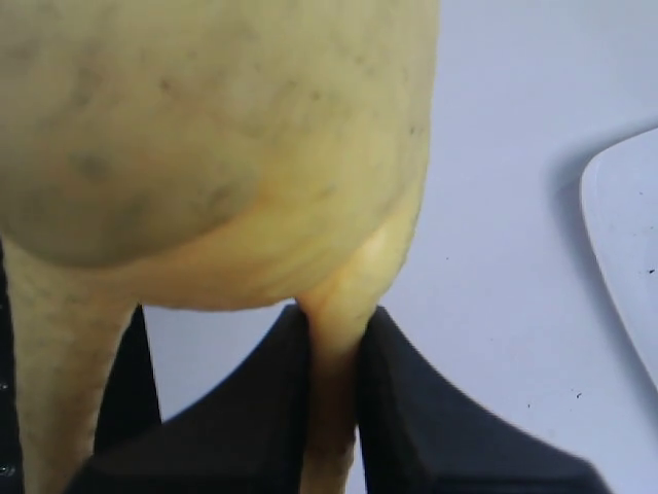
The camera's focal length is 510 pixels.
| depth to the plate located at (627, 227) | 32.6 centimeters |
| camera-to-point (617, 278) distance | 31.7 centimeters |
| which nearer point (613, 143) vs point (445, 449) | Point (445, 449) |
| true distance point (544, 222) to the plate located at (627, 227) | 5.2 centimeters |
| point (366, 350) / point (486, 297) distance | 23.5 centimeters |
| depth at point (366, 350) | 9.8 centimeters |
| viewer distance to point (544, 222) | 32.8 centimeters |
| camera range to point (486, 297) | 31.4 centimeters |
